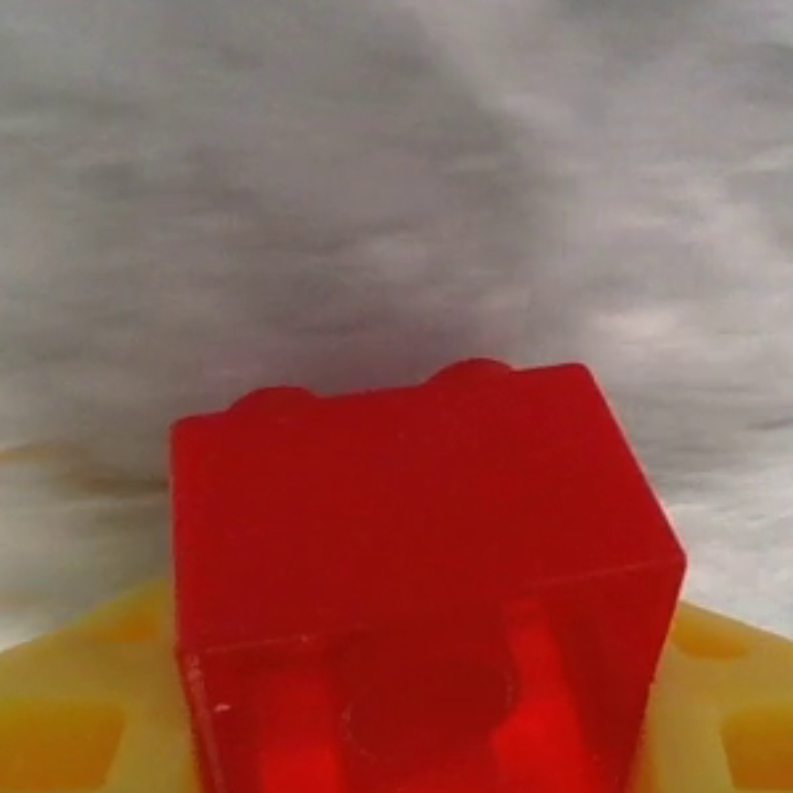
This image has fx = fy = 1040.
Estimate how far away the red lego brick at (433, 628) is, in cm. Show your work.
True span: about 3.1 cm
Edges: (179, 628), (667, 628)
Apparent span = 667 - 179 = 488 px
Distance = focal length * true span / apparent span = 1040 * 3.1 / 488 = 6.6 cm
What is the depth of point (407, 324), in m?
0.090
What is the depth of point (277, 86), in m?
0.077
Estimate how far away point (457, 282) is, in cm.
8.9
